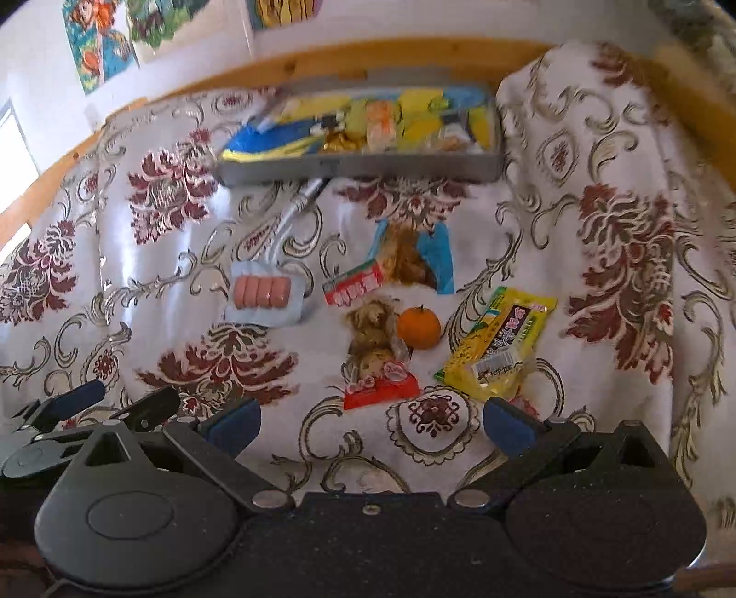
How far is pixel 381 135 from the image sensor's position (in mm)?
365

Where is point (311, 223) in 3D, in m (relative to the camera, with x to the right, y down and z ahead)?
(-0.065, -0.100, 0.357)

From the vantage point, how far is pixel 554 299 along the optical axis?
0.27 meters

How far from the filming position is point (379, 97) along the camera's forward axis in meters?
0.49

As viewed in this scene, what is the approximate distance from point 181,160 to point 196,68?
1.095 feet

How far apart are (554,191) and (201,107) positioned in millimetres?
528

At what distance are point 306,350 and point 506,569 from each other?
283 millimetres

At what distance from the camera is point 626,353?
0.19 meters

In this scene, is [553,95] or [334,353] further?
[553,95]

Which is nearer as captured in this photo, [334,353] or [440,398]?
[440,398]

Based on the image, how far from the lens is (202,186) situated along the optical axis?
0.41m

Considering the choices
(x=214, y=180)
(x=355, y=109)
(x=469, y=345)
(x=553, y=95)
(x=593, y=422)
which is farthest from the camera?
(x=355, y=109)

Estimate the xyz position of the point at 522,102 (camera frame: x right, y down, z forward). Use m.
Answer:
(0.198, -0.283, 0.357)

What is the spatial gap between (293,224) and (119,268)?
232 millimetres

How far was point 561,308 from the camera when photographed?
0.26 meters

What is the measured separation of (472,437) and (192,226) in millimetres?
412

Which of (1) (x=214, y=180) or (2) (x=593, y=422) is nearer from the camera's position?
(2) (x=593, y=422)

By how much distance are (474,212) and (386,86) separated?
344mm

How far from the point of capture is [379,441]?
0.23 m

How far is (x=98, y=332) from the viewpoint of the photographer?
33.4 cm

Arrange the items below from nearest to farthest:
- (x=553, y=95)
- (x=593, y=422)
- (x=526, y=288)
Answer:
1. (x=593, y=422)
2. (x=526, y=288)
3. (x=553, y=95)

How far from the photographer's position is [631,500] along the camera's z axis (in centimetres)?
4.5

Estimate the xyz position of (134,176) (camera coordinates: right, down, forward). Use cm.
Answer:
(-35.6, -21.0, 39.4)
